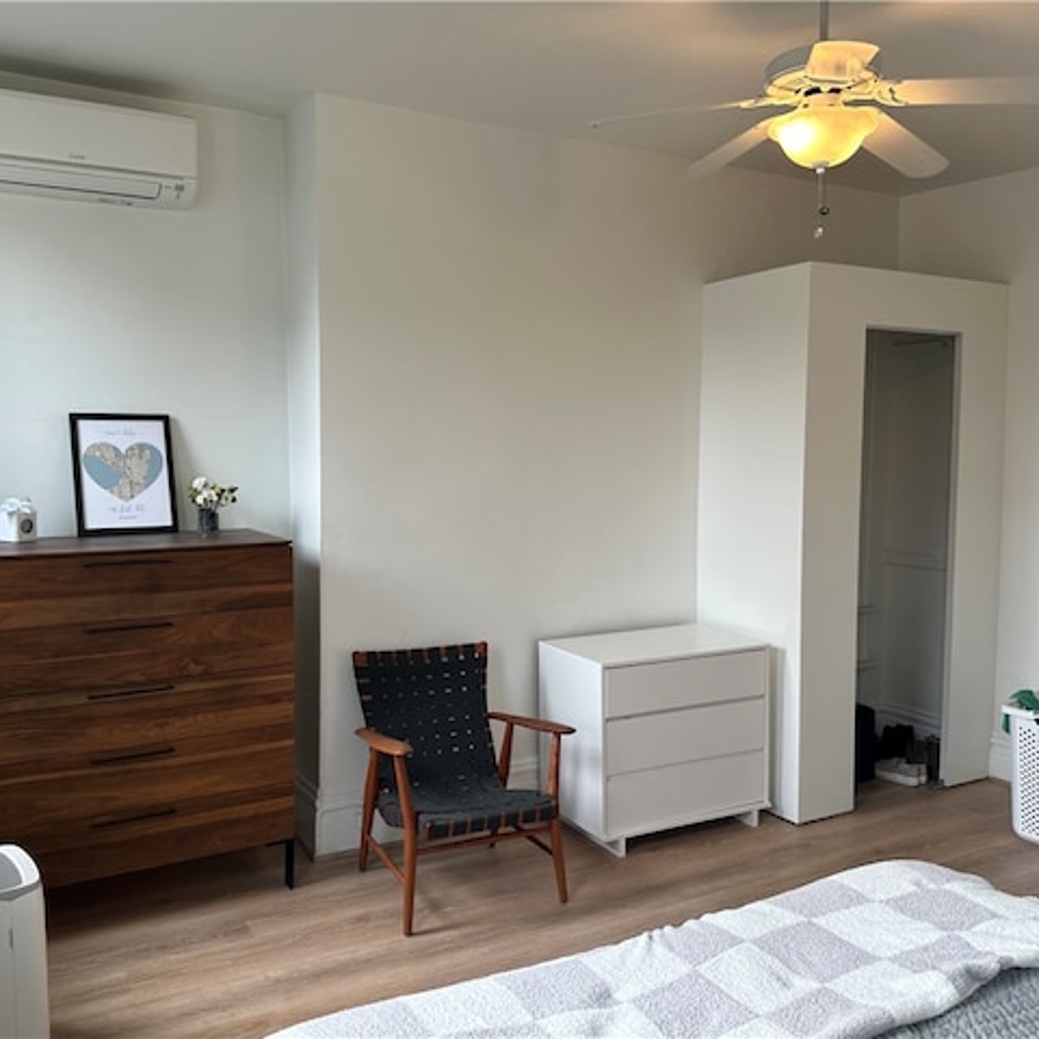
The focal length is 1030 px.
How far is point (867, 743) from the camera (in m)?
4.473
